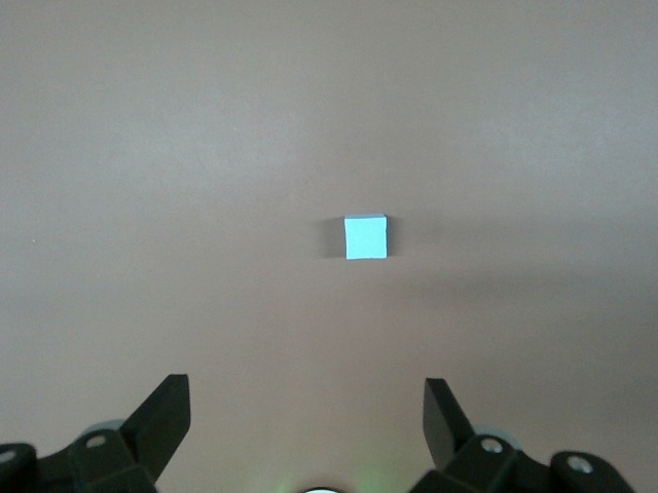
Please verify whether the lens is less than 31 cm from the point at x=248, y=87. No.
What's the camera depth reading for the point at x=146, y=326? Around 67.1 cm.
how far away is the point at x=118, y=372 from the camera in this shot Around 68.5 cm.
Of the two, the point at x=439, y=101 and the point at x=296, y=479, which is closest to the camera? The point at x=439, y=101.
